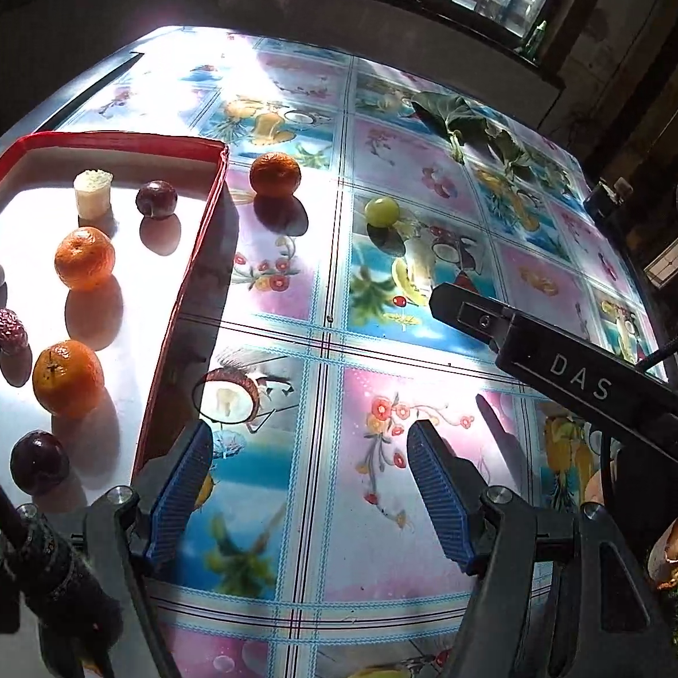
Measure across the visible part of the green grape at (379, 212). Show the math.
Physical span ≈ 2.7 cm
Opposite edges: (363, 212), (400, 212)
Span in the image = 400 − 363 = 37 px
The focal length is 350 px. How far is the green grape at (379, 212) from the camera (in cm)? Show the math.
Distance from the camera = focal length × physical span ÷ span in the image = 350 × 2.7 ÷ 37 = 25.5 cm
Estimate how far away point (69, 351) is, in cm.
13.1
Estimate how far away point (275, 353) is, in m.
0.19
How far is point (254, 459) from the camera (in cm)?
16.0
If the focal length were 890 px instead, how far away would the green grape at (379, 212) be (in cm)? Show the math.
Distance from the camera = focal length × physical span ÷ span in the image = 890 × 2.7 ÷ 37 = 64.9 cm
